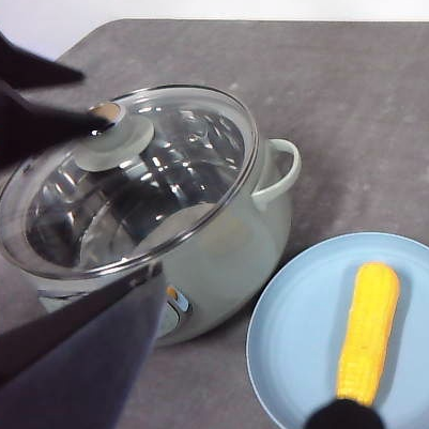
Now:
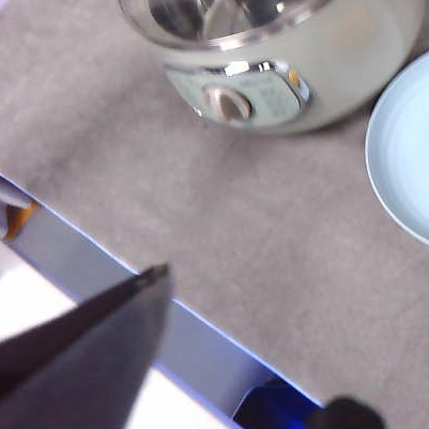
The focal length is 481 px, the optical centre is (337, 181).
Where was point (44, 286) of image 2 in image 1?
out of view
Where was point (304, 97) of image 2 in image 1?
[183, 309]
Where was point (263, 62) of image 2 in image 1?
hidden
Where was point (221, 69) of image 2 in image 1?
hidden
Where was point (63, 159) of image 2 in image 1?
out of view
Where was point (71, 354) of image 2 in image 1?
on the gripper
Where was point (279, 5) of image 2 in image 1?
[159, 217]
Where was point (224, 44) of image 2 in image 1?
[102, 271]
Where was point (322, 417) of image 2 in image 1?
out of view
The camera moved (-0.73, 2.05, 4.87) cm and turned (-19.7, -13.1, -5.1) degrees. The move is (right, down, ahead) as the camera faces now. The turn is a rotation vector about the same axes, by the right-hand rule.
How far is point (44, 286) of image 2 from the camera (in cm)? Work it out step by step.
In image 1: out of view, so can't triangulate
Depth: about 48.4 cm
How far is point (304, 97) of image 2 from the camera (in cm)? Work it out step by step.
In image 1: (183, 309)
Lens distortion: small
With the camera's turn undone = (183, 309) rotated by (19.7, 13.1, 5.1) degrees = (298, 130)
Parallax in y = 130 - 97 = 33 px
Pixels from centre = 130 - 181 = -51 px
Depth = (focal length * move down - pixels from centre * move ahead) / parallax = (481 * 2.05 - (-51) * 4.87) / 33 = (986.05 - (-248.37)) / 33 = 1234.42 / 33 = 37.4 cm
